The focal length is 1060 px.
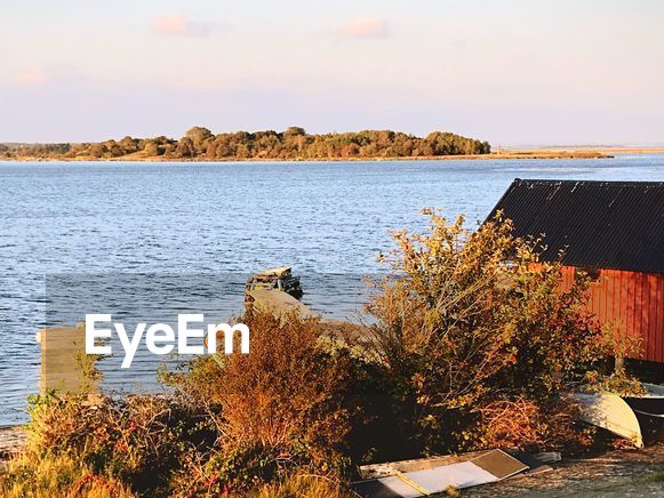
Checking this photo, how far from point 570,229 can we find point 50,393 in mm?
17201

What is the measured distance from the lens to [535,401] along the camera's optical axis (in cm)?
2024

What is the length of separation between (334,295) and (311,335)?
40906mm

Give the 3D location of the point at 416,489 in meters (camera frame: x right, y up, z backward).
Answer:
(1.32, -3.77, -16.46)

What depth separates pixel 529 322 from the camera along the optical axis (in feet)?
69.9

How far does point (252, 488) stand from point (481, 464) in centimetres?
405

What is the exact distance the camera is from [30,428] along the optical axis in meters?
17.4

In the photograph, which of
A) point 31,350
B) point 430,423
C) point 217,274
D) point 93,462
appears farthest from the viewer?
point 217,274

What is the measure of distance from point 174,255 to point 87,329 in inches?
2357

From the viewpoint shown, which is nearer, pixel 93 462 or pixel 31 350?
pixel 93 462

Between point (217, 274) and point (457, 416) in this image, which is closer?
point (457, 416)

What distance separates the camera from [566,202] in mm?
31192

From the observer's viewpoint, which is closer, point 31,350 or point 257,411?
point 257,411

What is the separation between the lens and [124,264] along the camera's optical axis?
7499 cm

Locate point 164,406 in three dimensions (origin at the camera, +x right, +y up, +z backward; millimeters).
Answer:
(-2857, -2674, -17729)

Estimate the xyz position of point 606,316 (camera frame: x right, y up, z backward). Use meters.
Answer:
(7.29, -1.85, -28.73)

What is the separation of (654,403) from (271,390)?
27.3ft

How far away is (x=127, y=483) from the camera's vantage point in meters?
15.9

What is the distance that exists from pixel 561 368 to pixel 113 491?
412 inches

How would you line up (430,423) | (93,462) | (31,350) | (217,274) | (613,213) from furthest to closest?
(217,274), (31,350), (613,213), (430,423), (93,462)

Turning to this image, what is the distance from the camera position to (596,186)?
1238 inches

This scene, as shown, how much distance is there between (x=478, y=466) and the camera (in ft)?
57.4

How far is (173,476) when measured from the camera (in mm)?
15945
